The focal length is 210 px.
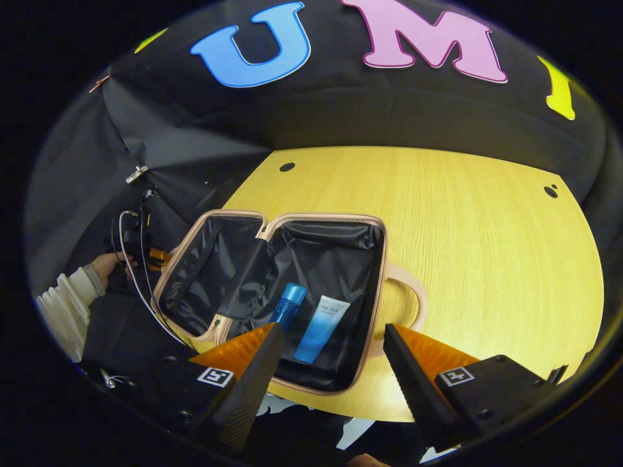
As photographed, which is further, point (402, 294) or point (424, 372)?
point (402, 294)

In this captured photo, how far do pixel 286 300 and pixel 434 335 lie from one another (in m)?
0.25

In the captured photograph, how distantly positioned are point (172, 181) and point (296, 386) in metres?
0.80

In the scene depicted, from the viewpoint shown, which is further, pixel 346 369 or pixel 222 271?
pixel 222 271

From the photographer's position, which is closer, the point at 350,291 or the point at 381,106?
the point at 350,291

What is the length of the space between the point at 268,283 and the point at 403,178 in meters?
0.44

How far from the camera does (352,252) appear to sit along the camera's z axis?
1.217 ft

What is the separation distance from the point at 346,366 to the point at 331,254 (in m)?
0.23

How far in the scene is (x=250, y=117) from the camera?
0.57 m

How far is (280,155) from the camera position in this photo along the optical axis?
2.569 ft

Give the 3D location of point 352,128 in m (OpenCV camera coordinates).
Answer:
(0.120, -0.369, 0.557)

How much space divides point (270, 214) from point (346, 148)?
0.38 metres

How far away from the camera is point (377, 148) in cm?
61.4

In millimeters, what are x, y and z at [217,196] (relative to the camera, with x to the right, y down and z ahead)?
(-392, -176, 784)

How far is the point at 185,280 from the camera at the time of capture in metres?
0.38

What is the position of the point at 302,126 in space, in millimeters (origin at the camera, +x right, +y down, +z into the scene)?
(-36, -395, 595)

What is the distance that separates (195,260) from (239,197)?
1.079 ft

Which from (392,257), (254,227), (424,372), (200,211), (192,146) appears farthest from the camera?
(200,211)

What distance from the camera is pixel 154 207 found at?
0.59 m

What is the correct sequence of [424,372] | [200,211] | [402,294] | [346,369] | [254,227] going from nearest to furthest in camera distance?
[424,372] < [346,369] < [402,294] < [254,227] < [200,211]

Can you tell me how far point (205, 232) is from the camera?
45.8 centimetres

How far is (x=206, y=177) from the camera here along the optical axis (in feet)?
2.39

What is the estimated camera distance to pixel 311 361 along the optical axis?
0.25 metres
